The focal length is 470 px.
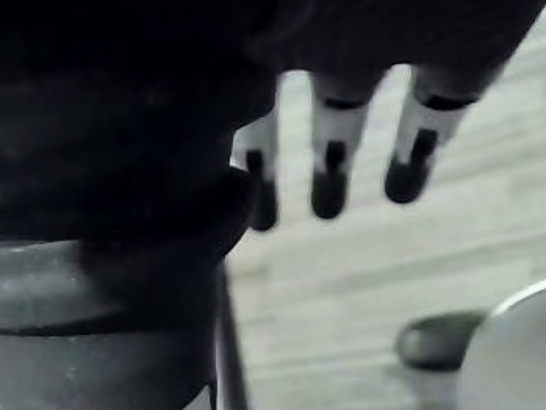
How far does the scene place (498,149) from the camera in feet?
1.96

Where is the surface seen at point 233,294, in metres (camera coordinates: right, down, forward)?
(-0.061, 0.139, 0.717)

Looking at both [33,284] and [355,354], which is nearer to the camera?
[33,284]

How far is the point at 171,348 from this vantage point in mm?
63

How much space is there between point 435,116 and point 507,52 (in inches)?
1.35

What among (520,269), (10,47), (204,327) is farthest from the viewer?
(520,269)

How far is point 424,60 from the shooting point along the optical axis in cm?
10.6

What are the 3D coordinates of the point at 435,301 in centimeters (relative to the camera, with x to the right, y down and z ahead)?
(20.7, 12.3, 58.4)

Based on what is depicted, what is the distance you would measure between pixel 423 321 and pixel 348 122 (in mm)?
475

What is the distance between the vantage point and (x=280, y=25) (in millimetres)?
68

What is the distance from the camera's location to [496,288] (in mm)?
557

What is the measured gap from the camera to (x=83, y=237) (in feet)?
0.18

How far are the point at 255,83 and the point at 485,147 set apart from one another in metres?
0.61

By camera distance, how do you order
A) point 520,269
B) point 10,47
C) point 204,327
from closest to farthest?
point 10,47
point 204,327
point 520,269

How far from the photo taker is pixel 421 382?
1.858ft

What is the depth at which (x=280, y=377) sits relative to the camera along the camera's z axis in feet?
2.14

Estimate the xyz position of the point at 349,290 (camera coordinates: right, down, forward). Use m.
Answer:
(0.105, 0.118, 0.637)

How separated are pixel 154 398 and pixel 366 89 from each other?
0.312ft

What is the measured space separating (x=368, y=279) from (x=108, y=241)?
60.1 centimetres

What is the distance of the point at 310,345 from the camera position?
64.4cm

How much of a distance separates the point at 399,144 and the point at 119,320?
0.13 m

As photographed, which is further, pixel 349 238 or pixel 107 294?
pixel 349 238

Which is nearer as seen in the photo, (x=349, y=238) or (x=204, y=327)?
(x=204, y=327)
